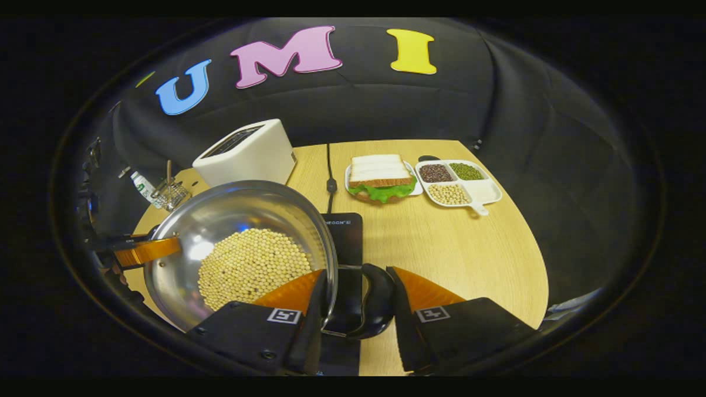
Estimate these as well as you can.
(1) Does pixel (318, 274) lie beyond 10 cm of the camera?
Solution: yes
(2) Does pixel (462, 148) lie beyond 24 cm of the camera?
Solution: yes
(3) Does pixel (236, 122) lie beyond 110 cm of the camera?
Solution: no
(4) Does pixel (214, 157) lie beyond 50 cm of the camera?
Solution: no
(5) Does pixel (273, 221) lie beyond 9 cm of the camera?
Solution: yes
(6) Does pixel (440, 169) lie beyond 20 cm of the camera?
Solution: yes
